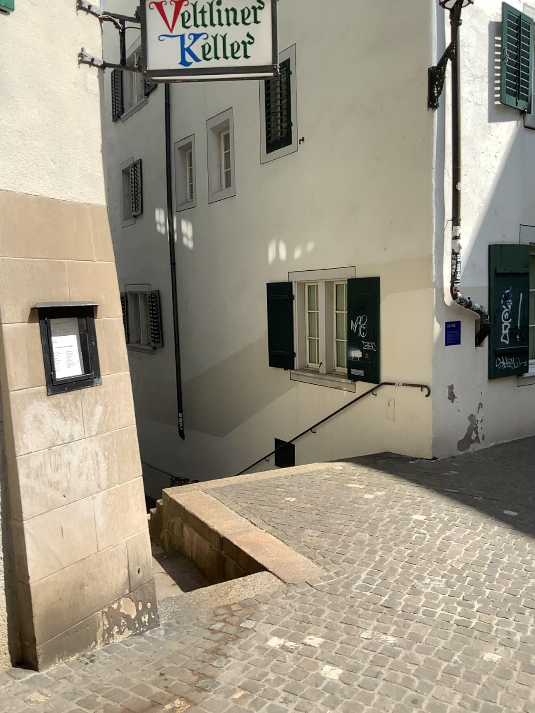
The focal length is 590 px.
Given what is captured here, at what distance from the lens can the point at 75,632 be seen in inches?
118

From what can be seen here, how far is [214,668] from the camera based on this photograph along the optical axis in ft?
9.52

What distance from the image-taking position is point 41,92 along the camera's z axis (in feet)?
9.32

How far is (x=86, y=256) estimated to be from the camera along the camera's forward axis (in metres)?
3.09

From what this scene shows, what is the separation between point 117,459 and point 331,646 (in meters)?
1.50

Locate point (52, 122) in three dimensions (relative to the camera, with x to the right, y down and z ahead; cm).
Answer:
(-105, -113, 290)

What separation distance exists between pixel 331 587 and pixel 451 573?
2.63 ft

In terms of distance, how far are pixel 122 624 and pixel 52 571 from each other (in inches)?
22.6

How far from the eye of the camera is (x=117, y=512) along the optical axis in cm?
321

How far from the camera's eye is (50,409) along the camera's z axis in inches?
113

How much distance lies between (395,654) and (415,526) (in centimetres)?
182

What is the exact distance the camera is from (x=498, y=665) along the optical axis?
9.63 feet

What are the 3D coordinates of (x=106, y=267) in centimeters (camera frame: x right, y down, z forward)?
(-88, -47, 320)

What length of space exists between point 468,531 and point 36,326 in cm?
352

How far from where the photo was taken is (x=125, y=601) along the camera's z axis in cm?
323

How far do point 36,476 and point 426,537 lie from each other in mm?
2985

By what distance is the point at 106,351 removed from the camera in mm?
3195

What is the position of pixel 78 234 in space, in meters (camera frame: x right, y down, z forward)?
(-0.98, -0.62, 3.05)
